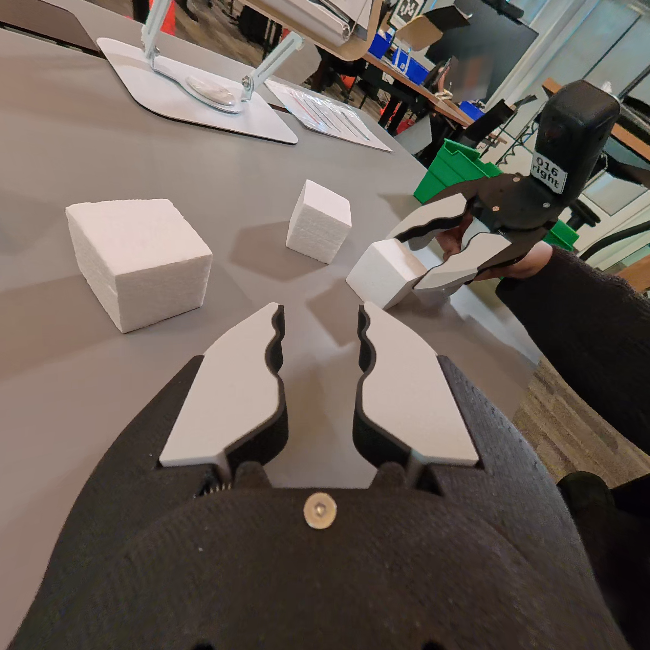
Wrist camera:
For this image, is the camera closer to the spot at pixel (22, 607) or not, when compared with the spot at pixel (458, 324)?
yes
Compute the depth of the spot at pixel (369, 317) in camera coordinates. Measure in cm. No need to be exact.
about 11 centimetres
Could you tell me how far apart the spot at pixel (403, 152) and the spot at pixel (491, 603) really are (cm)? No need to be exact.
about 88 centimetres
